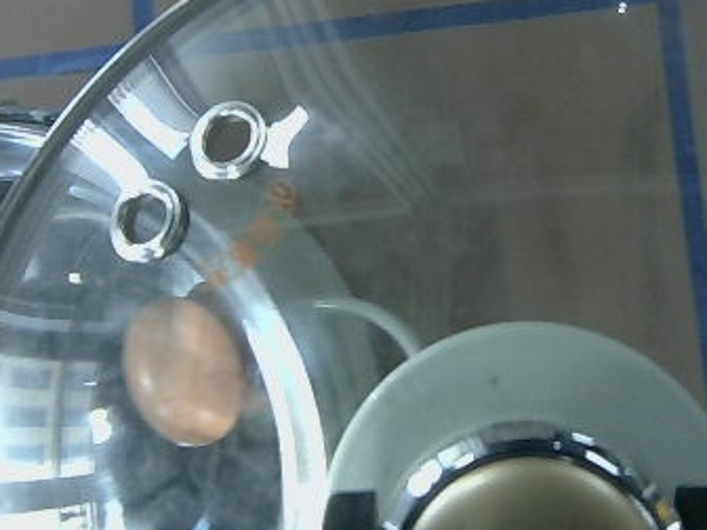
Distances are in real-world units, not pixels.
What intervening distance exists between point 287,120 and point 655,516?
126mm

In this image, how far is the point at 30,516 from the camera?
23.0cm

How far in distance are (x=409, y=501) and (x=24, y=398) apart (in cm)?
11.3

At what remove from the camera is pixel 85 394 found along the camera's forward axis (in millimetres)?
235

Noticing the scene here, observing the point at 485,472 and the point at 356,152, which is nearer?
the point at 485,472

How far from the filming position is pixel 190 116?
222 millimetres

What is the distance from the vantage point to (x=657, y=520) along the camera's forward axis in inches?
5.54

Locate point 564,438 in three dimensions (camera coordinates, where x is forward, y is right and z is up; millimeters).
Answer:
(147, 32, -26)

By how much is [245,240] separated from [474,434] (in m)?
0.10

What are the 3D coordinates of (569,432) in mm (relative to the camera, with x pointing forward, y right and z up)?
(148, 33, -25)

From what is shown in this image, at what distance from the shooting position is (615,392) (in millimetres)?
161

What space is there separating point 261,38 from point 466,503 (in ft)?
0.39

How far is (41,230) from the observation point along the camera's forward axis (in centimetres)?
22.3

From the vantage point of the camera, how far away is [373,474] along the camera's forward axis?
168 millimetres

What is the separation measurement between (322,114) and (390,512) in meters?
0.10

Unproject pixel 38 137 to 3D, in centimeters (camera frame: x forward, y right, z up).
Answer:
(34.4, -10.7, 4.4)

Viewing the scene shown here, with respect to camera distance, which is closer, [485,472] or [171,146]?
[485,472]

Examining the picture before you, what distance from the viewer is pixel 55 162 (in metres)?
0.22

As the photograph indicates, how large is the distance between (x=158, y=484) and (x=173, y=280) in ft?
0.16

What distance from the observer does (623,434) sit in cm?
15.8
